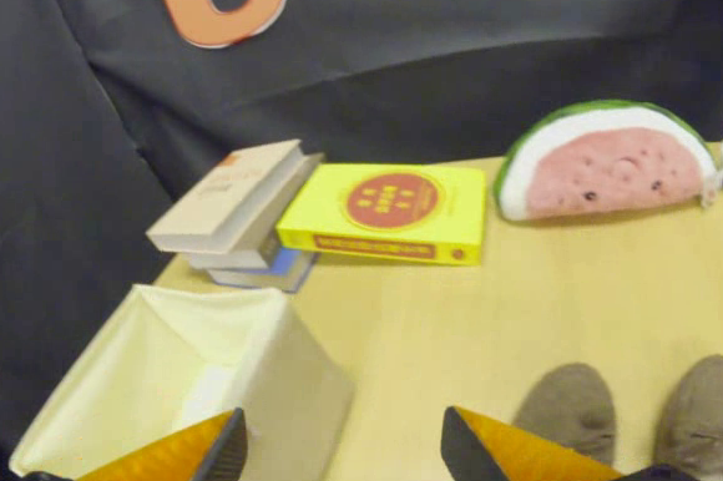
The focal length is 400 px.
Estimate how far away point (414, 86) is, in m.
0.721
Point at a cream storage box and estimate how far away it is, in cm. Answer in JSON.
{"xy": [242, 366], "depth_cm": 24.7}
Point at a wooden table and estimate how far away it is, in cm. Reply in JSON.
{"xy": [540, 304], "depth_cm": 39.3}
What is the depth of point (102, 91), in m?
0.921
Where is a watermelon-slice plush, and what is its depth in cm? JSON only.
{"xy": [605, 161], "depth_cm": 40.4}
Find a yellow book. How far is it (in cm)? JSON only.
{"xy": [392, 212], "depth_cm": 52.0}
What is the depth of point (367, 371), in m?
0.398
